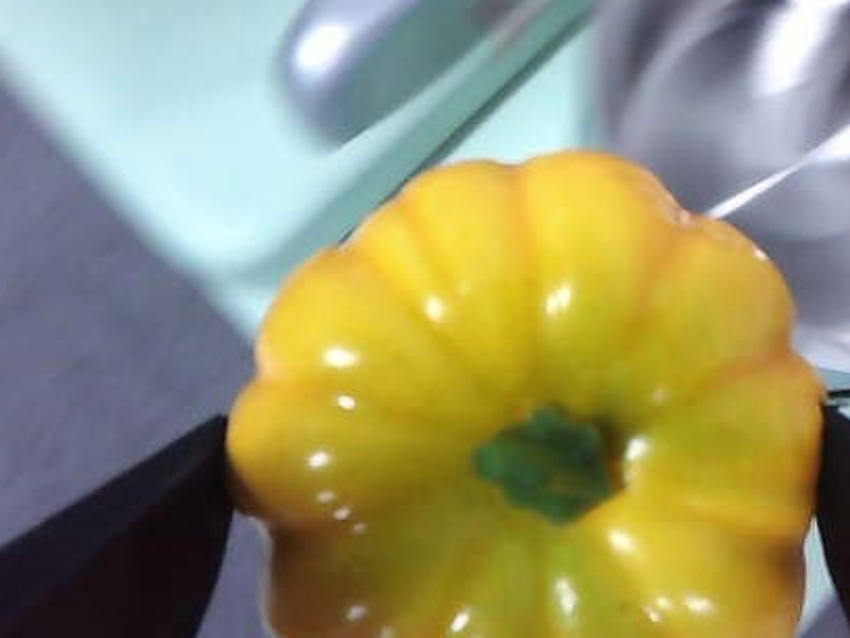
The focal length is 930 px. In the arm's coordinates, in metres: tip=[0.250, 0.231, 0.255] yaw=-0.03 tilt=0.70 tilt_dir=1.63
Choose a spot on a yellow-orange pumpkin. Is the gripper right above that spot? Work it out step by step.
Yellow-orange pumpkin: at (533, 431)
Going straight down, the gripper lands at: (527, 445)
Error right in the picture ~ 0.002 m
Error up in the picture ~ -0.002 m
Picture right, in the arm's axes = (cos(yaw), sin(yaw)) = (cos(-0.03), sin(-0.03)) = (1.000, -0.030)
Picture up, in the arm's axes = (-sin(yaw), cos(yaw)) = (0.030, 1.000)
Move = error right * picture right + error up * picture up = 0.002 * (1.000, -0.030) + (-0.002) * (0.030, 1.000) = (0.002, -0.002) m
Target = tip + move = (0.250, 0.231) + (0.002, -0.002) = (0.252, 0.229) m
Length of the move = sqrt(0.002**2 + (-0.002)**2) = 0.003 m
Lined up (within 0.02 m)? 0.003 < 0.02, so yes
